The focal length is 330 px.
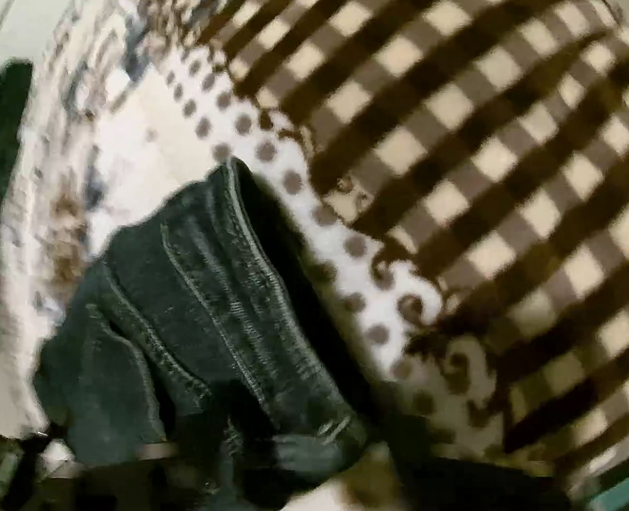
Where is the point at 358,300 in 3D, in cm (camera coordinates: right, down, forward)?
(1.9, 1.9, 14.0)

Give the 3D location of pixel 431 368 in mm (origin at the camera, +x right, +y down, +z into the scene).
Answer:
(51, 47, 126)

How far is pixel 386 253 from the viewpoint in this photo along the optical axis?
0.434 feet

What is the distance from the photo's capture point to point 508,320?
11.1 centimetres

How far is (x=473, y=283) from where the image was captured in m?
0.117

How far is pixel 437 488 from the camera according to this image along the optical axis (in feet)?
0.191

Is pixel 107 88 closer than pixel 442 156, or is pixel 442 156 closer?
pixel 442 156

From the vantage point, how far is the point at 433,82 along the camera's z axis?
0.369ft

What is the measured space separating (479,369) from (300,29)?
17.8 centimetres

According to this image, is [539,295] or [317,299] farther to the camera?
[317,299]

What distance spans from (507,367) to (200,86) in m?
0.215

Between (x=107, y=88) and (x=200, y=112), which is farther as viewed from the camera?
(x=107, y=88)

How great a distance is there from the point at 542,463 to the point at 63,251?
45.9 cm

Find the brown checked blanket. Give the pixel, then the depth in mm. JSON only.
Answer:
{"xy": [514, 158], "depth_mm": 104}

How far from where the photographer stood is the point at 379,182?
0.129 m

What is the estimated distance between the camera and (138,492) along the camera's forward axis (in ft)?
0.175

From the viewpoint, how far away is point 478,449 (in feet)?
0.374

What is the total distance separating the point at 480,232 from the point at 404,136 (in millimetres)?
48
